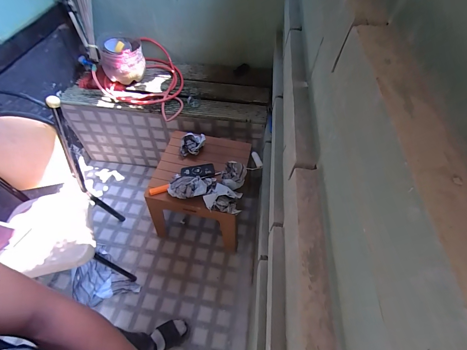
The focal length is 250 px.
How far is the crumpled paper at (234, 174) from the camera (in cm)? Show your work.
Edge pixels: (234, 161), (234, 190)
Physical size ≈ 13.8 cm
Size in pixels = 190 - 161 = 29 px
Depth = focal length × physical size / size in pixels = 250 × 13.8 / 29 = 119.0 cm
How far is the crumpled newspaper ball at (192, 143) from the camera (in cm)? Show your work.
Edge pixels: (181, 141), (205, 141)
Physical size ≈ 12.9 cm
Size in pixels = 205 - 181 = 24 px
Depth = focal length × physical size / size in pixels = 250 × 12.9 / 24 = 134.4 cm
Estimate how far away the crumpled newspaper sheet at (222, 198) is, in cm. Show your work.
Edge pixels: (202, 196), (242, 196)
Physical size ≈ 17.7 cm
Size in pixels = 242 - 202 = 40 px
Depth = focal length × physical size / size in pixels = 250 × 17.7 / 40 = 110.6 cm
